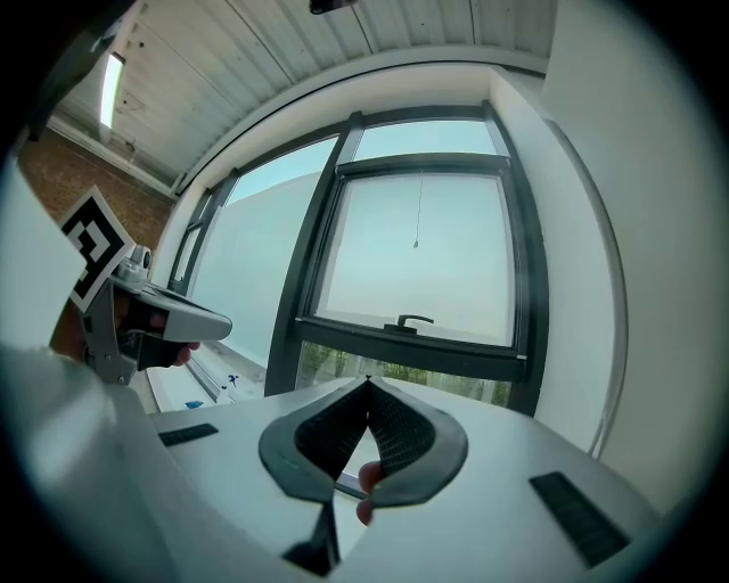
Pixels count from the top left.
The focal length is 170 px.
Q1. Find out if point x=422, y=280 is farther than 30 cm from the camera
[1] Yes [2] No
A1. 1

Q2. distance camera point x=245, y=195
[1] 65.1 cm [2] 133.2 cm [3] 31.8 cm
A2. 2

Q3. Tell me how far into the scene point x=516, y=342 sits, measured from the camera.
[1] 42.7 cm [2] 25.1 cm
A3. 1

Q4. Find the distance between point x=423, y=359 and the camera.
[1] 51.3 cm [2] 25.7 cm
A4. 1

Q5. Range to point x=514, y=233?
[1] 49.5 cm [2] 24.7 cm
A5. 1

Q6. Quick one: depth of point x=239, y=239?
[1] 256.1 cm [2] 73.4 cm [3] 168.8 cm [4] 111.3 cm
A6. 4

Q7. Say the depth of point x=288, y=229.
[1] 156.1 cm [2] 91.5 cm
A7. 2

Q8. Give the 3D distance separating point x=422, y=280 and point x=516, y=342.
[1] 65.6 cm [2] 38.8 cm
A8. 2

